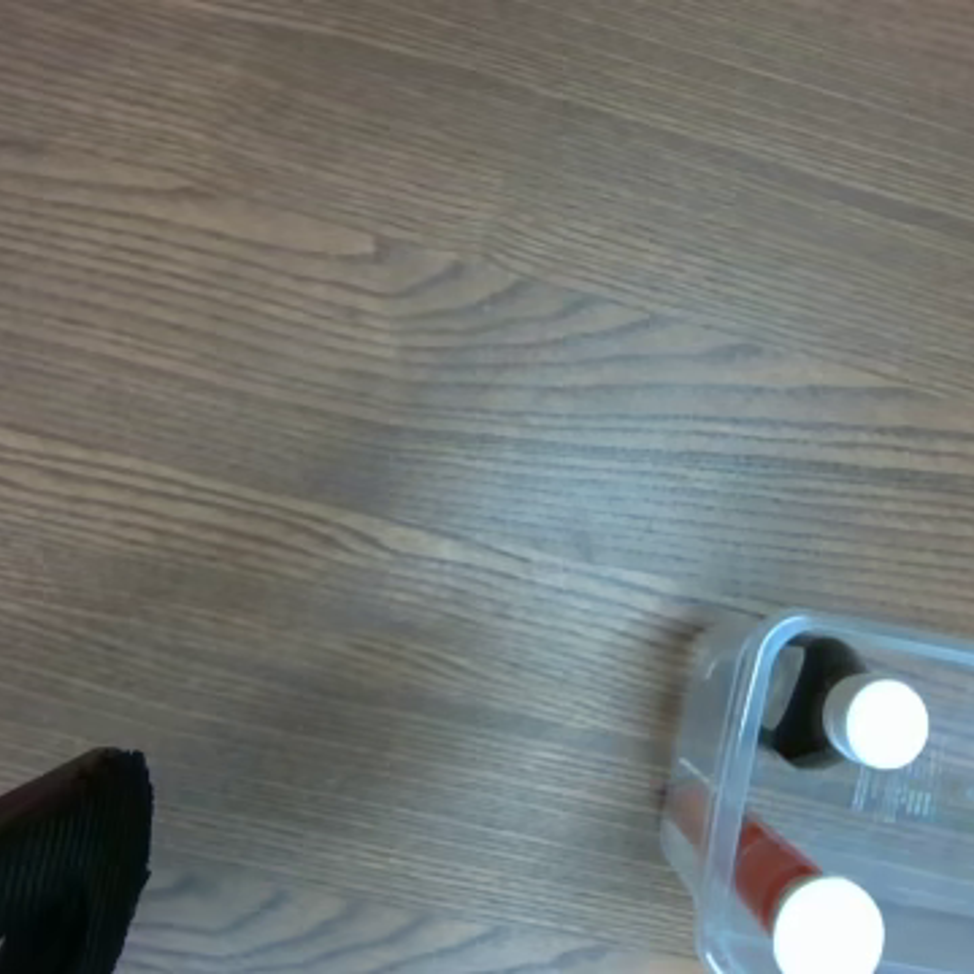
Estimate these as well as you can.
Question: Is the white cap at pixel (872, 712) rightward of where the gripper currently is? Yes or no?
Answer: Yes.

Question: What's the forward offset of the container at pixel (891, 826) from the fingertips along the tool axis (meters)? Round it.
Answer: 0.23

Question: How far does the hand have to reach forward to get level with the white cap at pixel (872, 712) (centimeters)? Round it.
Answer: 16

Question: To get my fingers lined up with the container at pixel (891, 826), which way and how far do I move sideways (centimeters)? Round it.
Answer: right by 15

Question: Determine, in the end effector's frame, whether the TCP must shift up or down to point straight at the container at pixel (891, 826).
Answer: down

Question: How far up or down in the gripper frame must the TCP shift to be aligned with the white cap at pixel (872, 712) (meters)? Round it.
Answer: down by 0.13

